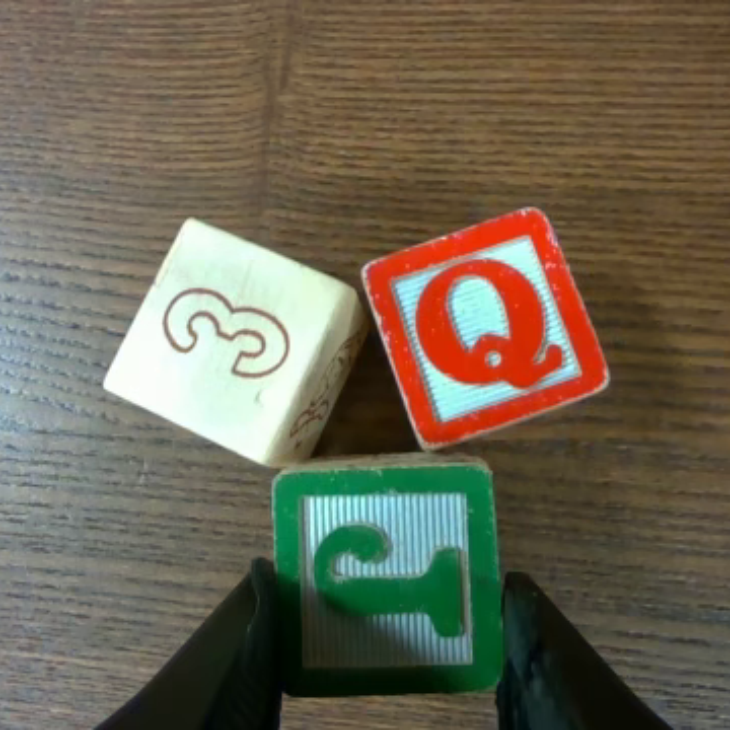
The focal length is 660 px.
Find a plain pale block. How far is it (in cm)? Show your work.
Position in the image: (248, 331)
Edges: (199, 435), (283, 257)
Size in the image = √((283 − 199)² + (435 − 257)²) = 197 px
Physical size ≈ 3.0 cm
Distance = focal length × physical size ÷ size in the image = 660 × 3.0 ÷ 197 = 10.1 cm
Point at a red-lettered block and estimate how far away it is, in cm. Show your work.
Position in the image: (473, 295)
Edges: (390, 360), (579, 294)
Size in the image = √((579 − 390)² + (360 − 294)²) = 200 px
Physical size ≈ 3.0 cm
Distance = focal length × physical size ÷ size in the image = 660 × 3.0 ÷ 200 = 9.9 cm
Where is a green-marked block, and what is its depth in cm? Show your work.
Position in the image: (384, 518)
Edges: (279, 581), (497, 569)
Size in the image = √((497 − 279)² + (581 − 569)²) = 218 px
Physical size ≈ 2.9 cm
Distance = focal length × physical size ÷ size in the image = 660 × 2.9 ÷ 218 = 8.8 cm
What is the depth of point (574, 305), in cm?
9.7
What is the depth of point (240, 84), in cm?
13.8
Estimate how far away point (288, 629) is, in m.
0.087
